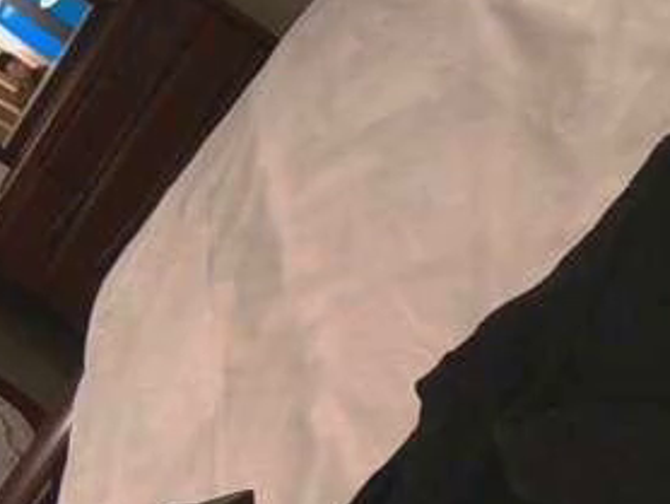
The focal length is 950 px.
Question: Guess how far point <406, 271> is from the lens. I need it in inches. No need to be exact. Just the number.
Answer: 24

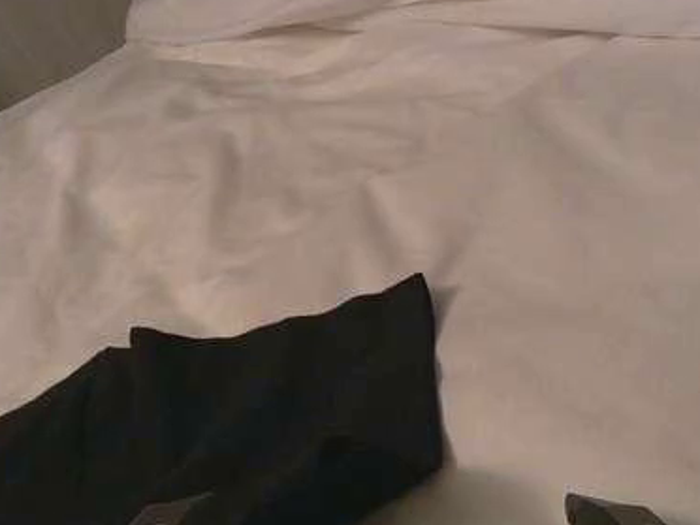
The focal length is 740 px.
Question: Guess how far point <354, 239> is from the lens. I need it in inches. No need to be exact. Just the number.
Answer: 16

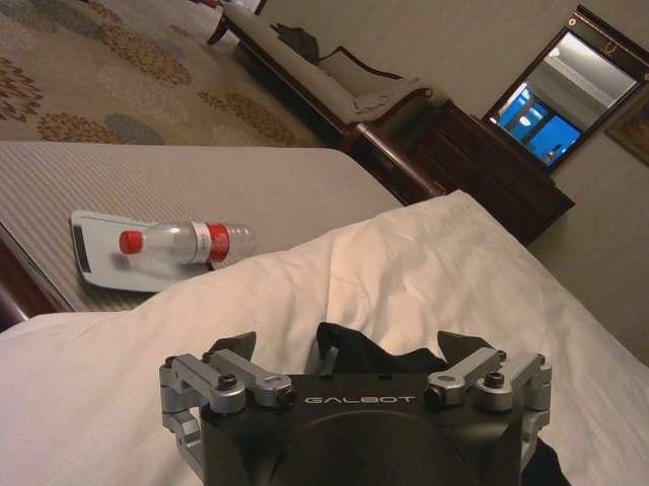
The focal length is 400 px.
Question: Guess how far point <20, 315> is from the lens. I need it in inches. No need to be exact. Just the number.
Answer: 11

